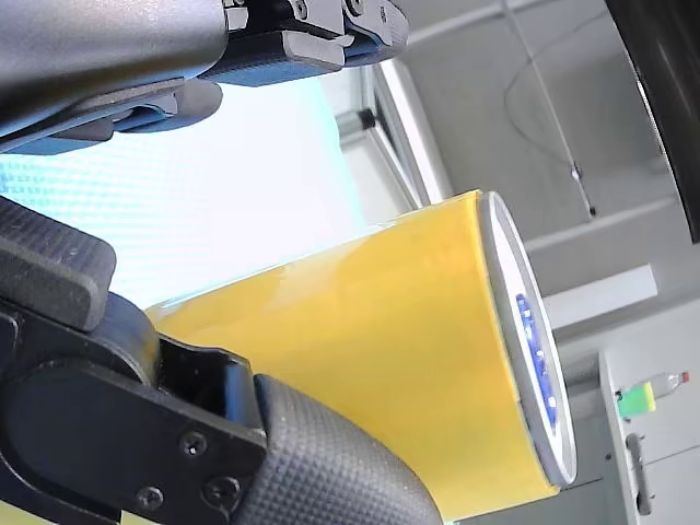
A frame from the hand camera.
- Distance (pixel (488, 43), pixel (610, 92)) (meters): 0.47
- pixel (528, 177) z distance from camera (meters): 2.37
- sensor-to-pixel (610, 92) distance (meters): 2.22
